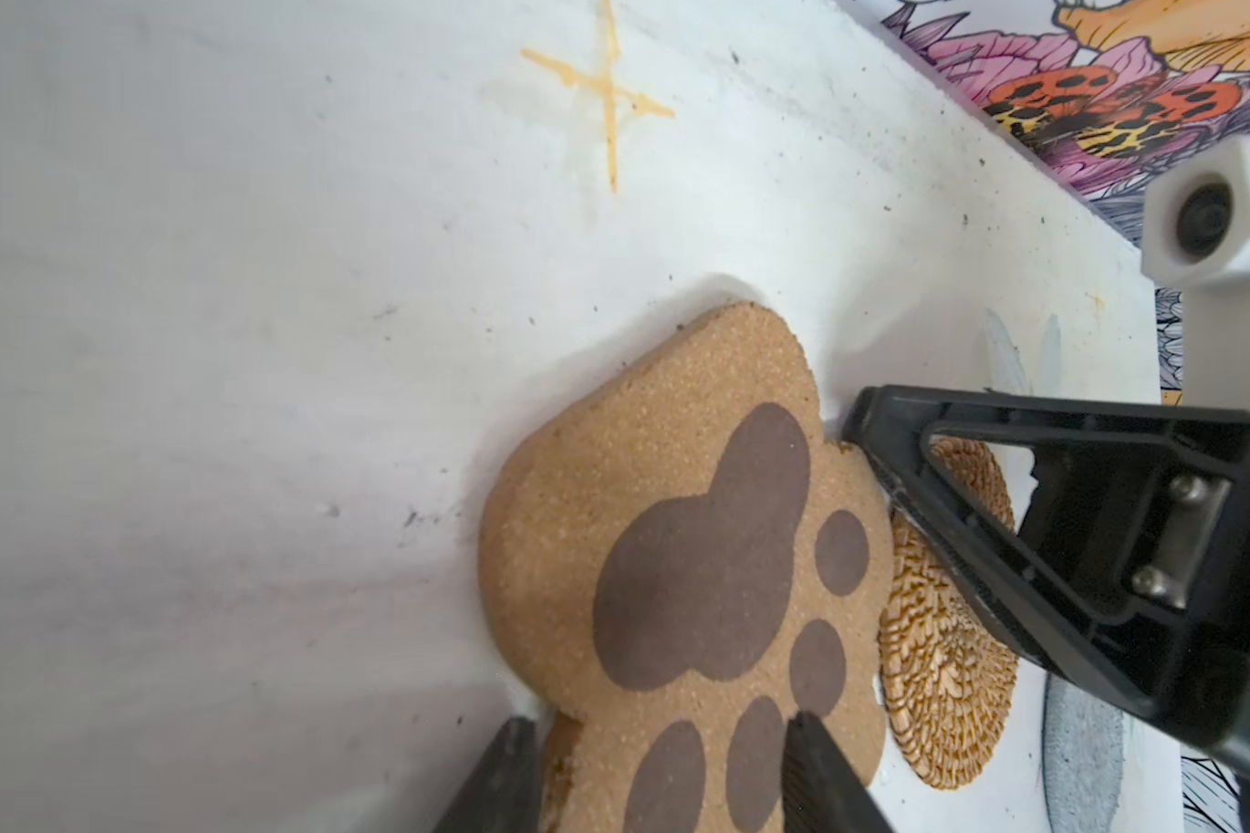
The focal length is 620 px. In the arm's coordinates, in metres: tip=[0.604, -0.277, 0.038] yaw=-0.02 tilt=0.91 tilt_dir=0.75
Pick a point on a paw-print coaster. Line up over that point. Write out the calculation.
Paw-print coaster: at (692, 588)
Spot straight below the gripper: (610, 738)
Error right in the picture ≈ 0.019 m
Error up in the picture ≈ 0.020 m
Picture right, in the arm's axes = (cos(yaw), sin(yaw)) = (cos(-0.02), sin(-0.02)) = (1.000, -0.020)
Picture up, in the arm's axes = (-sin(yaw), cos(yaw)) = (0.020, 1.000)
Move = error right × picture right + error up × picture up = 0.019 × (1.000, -0.020) + 0.020 × (0.020, 1.000) = (0.019, 0.020) m
New position = tip + move = (0.604, -0.277) + (0.019, 0.020) = (0.623, -0.257) m
Distance to move = √(0.019² + 0.020²) = 0.028 m
Lined up already (within 0.02 m)? 0.028 ≥ 0.02, so no
